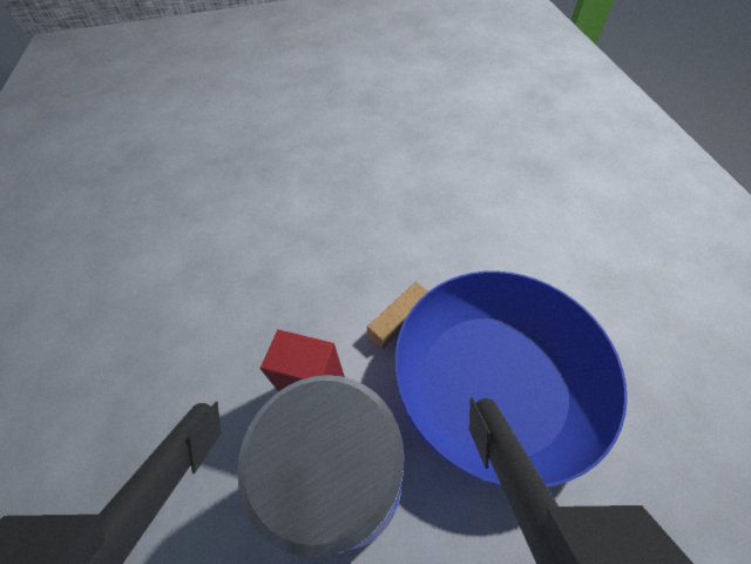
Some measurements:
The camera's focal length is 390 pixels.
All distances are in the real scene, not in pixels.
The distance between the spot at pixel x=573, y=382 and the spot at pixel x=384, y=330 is 0.144 m.
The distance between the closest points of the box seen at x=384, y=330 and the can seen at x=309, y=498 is 0.062 m.
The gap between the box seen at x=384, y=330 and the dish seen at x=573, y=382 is 0.009 m.
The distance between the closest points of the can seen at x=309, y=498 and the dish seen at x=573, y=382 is 0.017 m.
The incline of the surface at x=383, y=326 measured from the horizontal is 1 degree.
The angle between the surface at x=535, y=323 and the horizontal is 43 degrees.
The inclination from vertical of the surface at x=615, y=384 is 7 degrees.
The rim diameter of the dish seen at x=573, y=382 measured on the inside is 0.146 m.
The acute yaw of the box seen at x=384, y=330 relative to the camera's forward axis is 48 degrees.
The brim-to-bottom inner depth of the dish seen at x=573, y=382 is 0.039 m.
